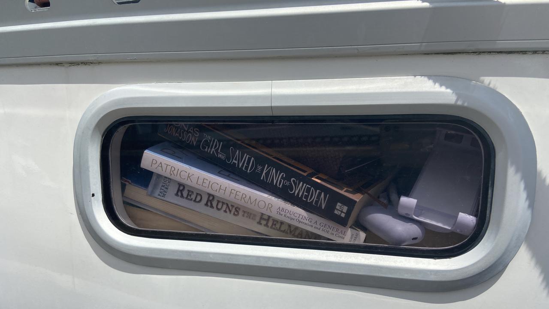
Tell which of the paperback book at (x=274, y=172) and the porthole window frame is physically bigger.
The porthole window frame
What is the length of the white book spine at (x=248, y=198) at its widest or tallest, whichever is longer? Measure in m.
0.213 metres
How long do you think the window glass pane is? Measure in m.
0.329 metres
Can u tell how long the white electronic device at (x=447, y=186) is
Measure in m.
0.082 metres
